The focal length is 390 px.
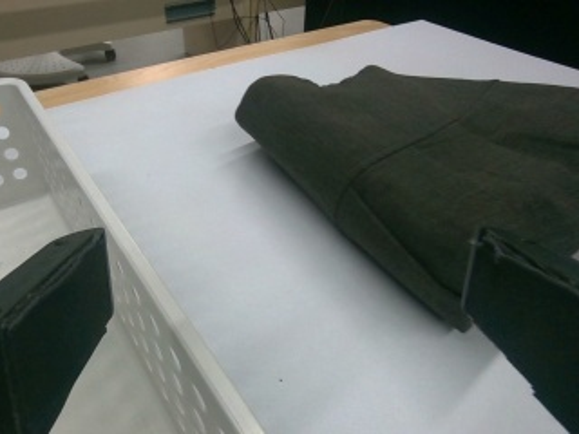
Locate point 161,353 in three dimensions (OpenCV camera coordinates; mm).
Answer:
(-46, 50, 139)

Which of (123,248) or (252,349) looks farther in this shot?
(252,349)

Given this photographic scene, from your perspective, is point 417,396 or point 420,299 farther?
point 420,299

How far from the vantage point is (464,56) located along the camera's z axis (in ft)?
1.798

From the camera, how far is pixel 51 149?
7.63 inches

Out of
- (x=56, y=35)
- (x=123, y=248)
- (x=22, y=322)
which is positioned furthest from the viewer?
(x=56, y=35)

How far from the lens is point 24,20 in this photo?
113.9cm

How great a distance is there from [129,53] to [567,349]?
2396 mm

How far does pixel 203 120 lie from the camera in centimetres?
37.5

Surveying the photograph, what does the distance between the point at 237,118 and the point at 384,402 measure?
222mm

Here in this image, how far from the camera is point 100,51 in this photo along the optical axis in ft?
6.414

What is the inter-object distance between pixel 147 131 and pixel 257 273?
0.196 m

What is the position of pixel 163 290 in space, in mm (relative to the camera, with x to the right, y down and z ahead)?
(-41, 24, 126)

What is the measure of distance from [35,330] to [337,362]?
0.545 ft

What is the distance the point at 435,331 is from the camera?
8.74 inches

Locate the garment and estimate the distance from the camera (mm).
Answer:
(451, 152), 284 mm

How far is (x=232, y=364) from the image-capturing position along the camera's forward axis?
0.196 m

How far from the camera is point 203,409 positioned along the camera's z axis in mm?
117
